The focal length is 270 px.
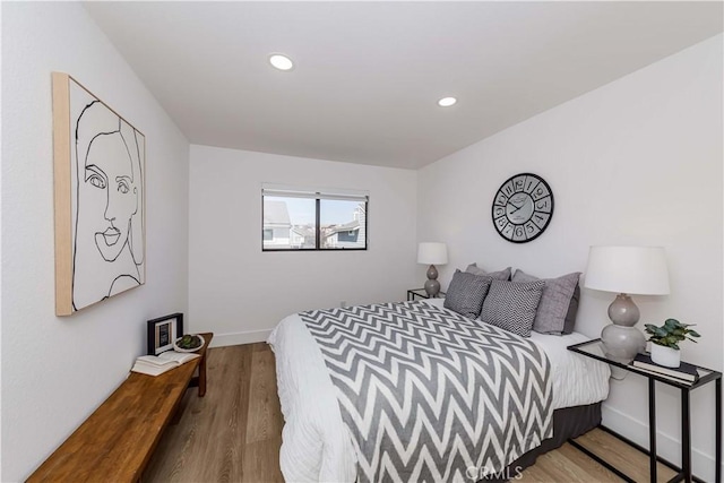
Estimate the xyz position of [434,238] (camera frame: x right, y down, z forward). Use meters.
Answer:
(1.01, -0.05, 3.78)

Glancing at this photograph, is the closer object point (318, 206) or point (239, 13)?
point (239, 13)

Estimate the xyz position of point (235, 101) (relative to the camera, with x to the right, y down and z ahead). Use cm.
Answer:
(-98, -109, 213)

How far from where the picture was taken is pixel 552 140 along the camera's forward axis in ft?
7.47

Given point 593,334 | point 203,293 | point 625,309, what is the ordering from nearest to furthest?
point 625,309 < point 593,334 < point 203,293

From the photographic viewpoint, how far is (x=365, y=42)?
1.48m

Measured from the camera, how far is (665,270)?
1.48 meters

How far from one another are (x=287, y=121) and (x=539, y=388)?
273 centimetres

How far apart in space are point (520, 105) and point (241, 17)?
2074mm

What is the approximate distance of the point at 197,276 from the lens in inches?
126

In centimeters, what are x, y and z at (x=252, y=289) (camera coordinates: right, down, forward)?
(-136, 59, 342)

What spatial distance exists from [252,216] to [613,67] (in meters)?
3.48

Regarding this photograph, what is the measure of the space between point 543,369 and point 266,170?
3.34 metres

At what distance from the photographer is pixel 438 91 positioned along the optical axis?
1977mm

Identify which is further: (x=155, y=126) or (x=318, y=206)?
(x=318, y=206)

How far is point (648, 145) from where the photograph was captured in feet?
5.68

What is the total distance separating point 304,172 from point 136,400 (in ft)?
9.18

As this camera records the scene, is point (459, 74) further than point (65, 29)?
Yes

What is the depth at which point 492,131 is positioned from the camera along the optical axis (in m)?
2.76

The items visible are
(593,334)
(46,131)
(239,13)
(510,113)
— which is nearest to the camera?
(46,131)

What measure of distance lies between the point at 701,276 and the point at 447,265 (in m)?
2.16

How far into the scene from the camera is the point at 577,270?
2113 mm

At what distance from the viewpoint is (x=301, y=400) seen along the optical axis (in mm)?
1261
